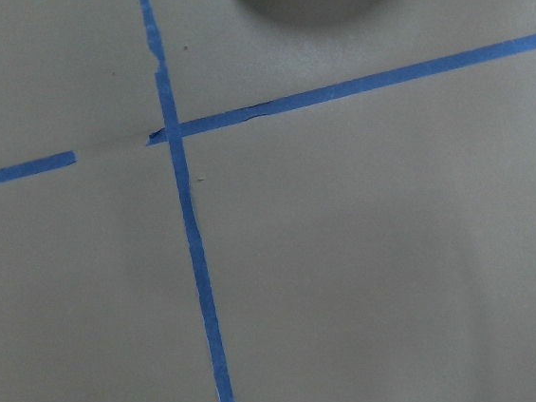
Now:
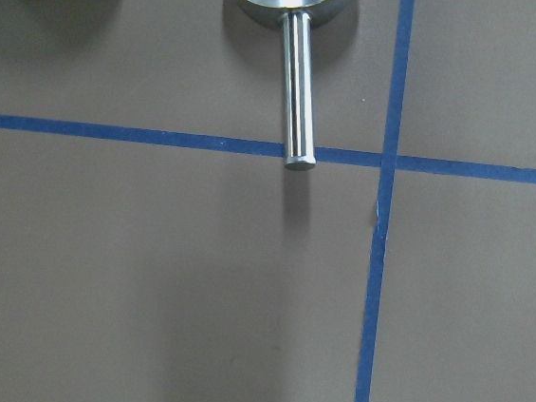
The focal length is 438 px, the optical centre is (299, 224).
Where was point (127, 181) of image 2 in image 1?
[495, 101]
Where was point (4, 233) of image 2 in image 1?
[387, 199]
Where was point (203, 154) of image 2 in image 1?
out of view
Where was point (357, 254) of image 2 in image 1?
out of view
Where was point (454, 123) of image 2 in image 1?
out of view
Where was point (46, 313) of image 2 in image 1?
[464, 263]
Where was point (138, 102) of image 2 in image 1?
[474, 22]
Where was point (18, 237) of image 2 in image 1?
[404, 197]
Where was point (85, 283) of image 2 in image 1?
[494, 218]
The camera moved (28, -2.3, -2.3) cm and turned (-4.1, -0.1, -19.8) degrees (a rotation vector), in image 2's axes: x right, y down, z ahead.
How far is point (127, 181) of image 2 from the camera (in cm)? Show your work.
Match in image 1: (495, 101)
Lens distortion: small
With the camera's turn undone = (495, 101) rotated by (4.1, 0.1, 19.8) degrees = (535, 143)
Parallax in x = 535 - 127 = 408 px
Pixels from centre = 535 - 299 = 236 px
Depth = (focal length * move right - pixels from centre * move ahead) / parallax = (438 * 28 - 236 * (-2.3)) / 408 = (12264 - (-542.8)) / 408 = 12806.8 / 408 = 31.4 cm
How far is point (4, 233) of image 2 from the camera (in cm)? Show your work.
Match in image 1: (387, 199)
Lens distortion: small
With the camera's turn undone = (387, 199) rotated by (4.1, 0.1, 19.8) degrees = (397, 200)
Parallax in x = 397 - 4 = 393 px
Pixels from centre = 397 - 299 = 98 px
Depth = (focal length * move right - pixels from centre * move ahead) / parallax = (438 * 28 - 98 * (-2.3)) / 393 = (12264 - (-225.4)) / 393 = 12489.4 / 393 = 31.8 cm
